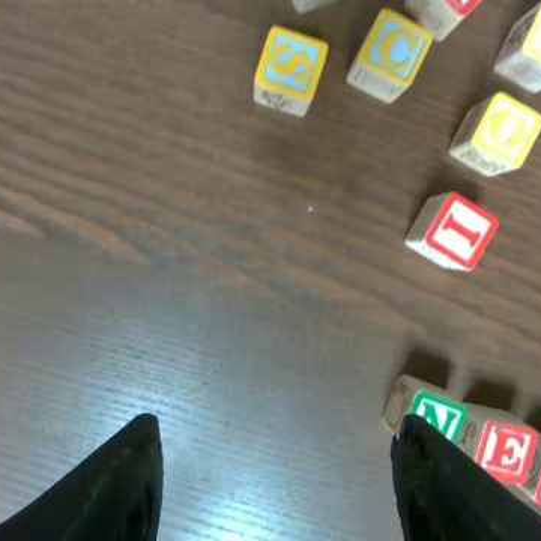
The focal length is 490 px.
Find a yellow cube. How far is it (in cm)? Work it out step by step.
Position in the image: (502, 125)
Opposite edges: (465, 117), (527, 153)
Span in the image = √((527 − 465)² + (153 − 117)²) = 72 px
Physical span ≈ 3.7 cm
Depth = focal length × physical span / span in the image = 490 × 3.7 / 72 = 25.2 cm
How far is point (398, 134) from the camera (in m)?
0.271
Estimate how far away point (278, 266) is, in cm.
27.1
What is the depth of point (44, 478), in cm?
27.0
